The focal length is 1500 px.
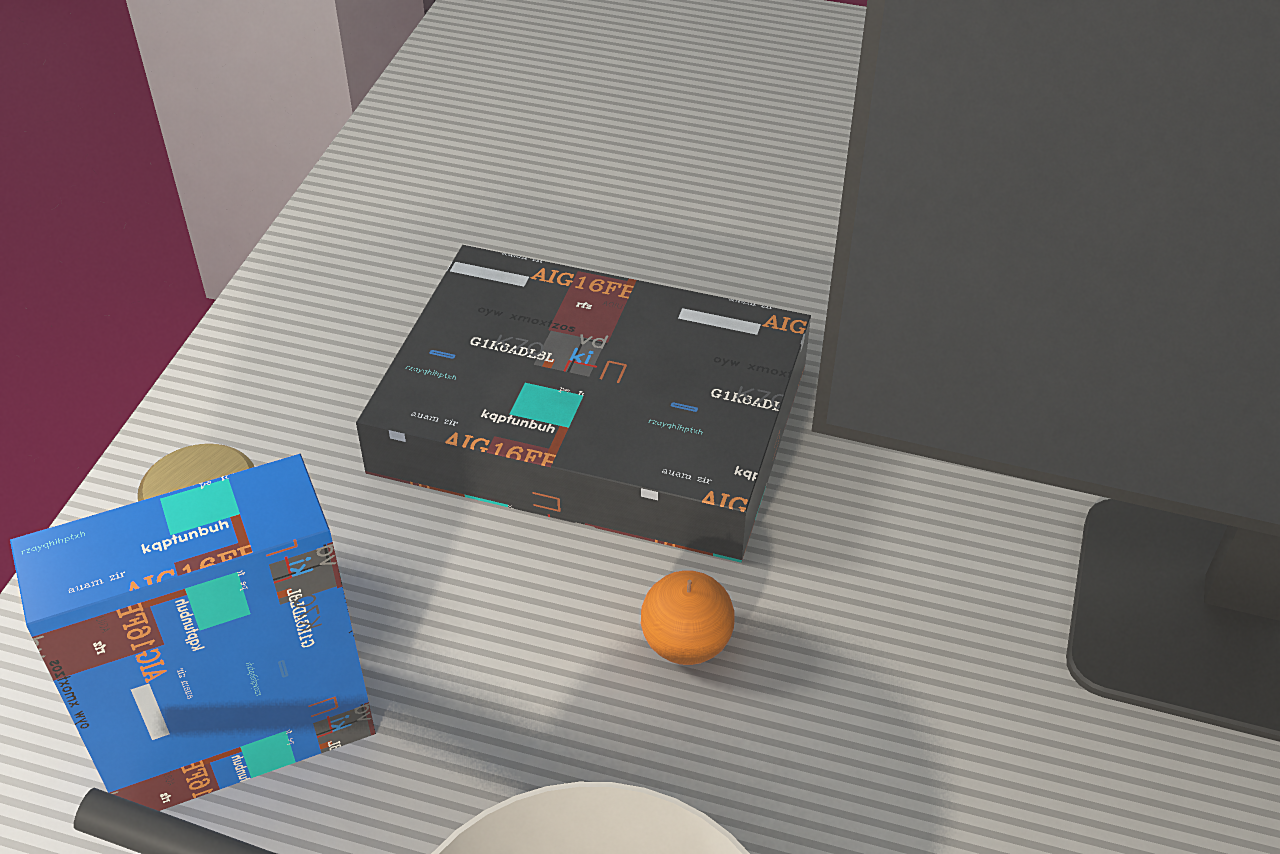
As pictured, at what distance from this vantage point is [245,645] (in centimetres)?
83.0

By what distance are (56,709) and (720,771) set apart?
1.388 ft

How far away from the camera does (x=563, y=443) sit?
3.405 feet

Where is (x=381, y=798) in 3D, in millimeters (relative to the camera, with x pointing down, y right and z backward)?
(226, -157, -910)

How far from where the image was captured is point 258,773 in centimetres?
91.7

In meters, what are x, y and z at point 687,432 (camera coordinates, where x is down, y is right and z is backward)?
(0.004, 0.033, -1.046)

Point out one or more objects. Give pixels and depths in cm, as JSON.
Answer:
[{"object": "box", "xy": [590, 400], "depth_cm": 106.7}]

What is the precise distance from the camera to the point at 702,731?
943mm

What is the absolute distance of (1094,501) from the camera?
1077 millimetres

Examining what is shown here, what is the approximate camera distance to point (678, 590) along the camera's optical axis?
0.950 metres

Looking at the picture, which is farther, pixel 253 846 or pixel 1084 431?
pixel 1084 431

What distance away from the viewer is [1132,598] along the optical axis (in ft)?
3.298

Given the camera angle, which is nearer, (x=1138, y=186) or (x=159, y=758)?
(x=1138, y=186)

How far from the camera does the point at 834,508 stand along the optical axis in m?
1.071

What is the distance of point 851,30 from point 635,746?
0.856 metres

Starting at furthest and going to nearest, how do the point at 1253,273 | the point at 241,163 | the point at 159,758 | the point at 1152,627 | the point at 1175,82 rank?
the point at 241,163 > the point at 1152,627 > the point at 159,758 > the point at 1253,273 > the point at 1175,82

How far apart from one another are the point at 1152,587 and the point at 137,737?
655mm

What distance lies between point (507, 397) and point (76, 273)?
1.547 meters
